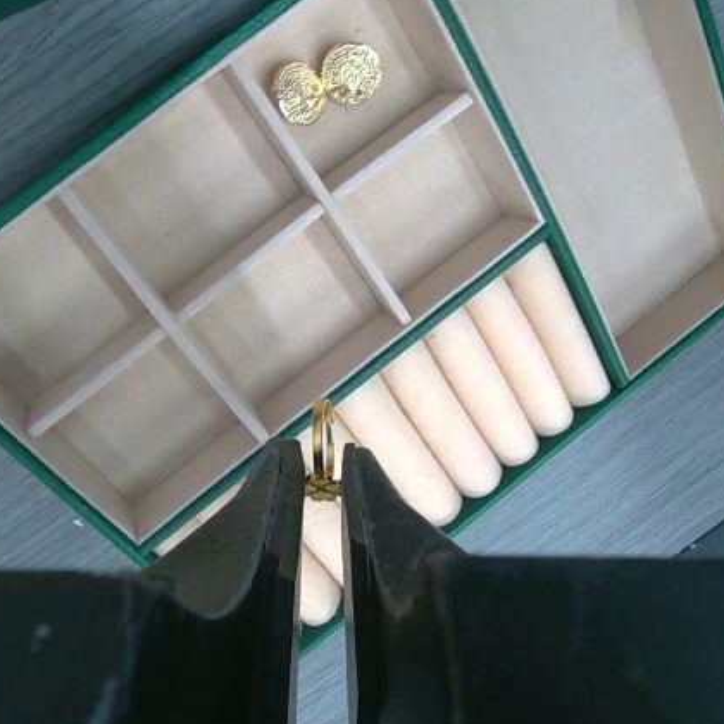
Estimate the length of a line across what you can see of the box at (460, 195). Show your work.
Actual size ≈ 21.6 cm
Edge pixels: (62, 497), (707, 8)
Apparent size = √((707 - 62)² + (497 - 8)²) = 809 px
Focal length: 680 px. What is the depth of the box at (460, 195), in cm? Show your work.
Distance = focal length × actual size / apparent size = 680 × 21.6 / 809 = 18.2 cm
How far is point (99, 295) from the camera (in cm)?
17.5
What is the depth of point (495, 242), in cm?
19.3
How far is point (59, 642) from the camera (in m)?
0.03
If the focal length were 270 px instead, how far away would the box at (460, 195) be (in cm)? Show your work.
Distance = focal length × actual size / apparent size = 270 × 21.6 / 809 = 7.2 cm
